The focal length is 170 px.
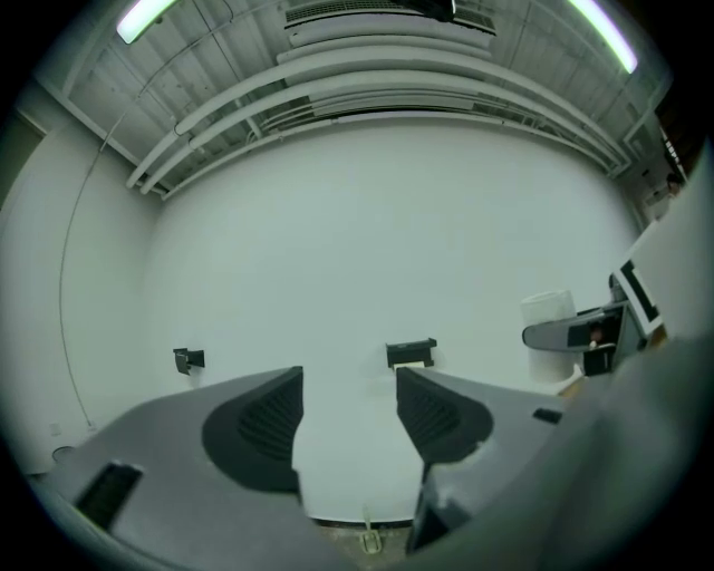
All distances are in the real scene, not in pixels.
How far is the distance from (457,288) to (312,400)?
72.6 cm

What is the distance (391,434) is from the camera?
0.519 m

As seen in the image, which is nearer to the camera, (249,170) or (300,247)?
(300,247)

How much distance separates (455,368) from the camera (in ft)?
1.787

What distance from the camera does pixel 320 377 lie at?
595 mm

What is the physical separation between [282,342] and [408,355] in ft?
1.616

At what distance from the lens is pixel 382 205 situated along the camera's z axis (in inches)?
28.14

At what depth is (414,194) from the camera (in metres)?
0.711

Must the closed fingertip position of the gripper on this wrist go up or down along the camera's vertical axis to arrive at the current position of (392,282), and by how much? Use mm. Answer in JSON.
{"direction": "up", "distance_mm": 61}

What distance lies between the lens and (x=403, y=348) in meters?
0.538

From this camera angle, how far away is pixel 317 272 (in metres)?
0.682

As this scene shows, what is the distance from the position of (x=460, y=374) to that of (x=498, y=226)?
2.223 ft

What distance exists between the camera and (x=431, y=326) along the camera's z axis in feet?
1.930

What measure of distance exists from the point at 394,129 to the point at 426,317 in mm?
1134

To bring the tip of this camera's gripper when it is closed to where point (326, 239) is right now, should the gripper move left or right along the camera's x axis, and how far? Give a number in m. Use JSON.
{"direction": "left", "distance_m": 0.142}

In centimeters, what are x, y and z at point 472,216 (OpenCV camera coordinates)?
(53.1, -31.3, 65.7)

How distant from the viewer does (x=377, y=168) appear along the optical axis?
0.766 meters

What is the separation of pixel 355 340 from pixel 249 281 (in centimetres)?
55.9

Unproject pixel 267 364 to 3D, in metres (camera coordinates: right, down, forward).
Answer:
(-0.383, 0.340, 0.627)

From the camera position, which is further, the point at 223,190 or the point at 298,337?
the point at 223,190

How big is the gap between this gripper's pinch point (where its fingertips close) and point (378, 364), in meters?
0.537

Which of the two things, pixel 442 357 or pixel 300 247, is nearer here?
pixel 442 357

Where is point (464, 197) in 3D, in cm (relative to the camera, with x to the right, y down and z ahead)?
(52.0, -42.1, 68.2)

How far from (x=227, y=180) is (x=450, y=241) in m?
1.474

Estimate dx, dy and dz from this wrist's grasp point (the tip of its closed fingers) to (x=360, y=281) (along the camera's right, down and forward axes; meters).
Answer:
(0.006, -0.065, 0.544)
